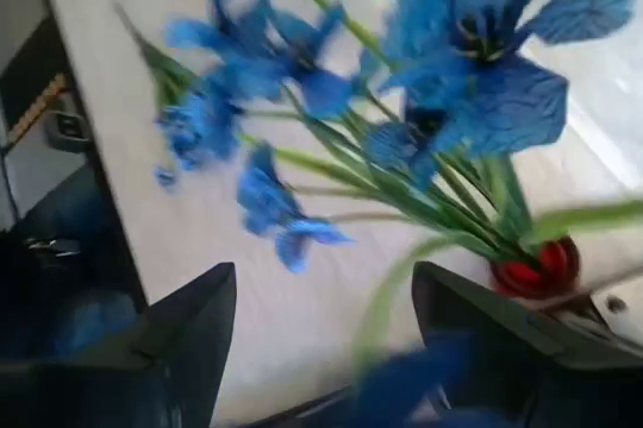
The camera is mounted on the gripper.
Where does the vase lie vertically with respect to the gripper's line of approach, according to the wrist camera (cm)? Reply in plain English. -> For the arm to point straight at the vase, its up/down shift in the gripper's own frame is 9.1 centimetres down.
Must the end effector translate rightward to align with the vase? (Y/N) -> Y
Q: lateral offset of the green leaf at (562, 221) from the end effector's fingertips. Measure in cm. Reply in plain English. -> Lining my fingers up with the green leaf at (562, 221) takes a sideways move of 18.4 centimetres right.
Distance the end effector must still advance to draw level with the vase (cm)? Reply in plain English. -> Along the tool axis, the vase sits beyond the tool tip by 15.3 centimetres.
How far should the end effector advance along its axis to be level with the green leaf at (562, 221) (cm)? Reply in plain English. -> The approach depth from the fingertips to the green leaf at (562, 221) is about 16.3 centimetres.
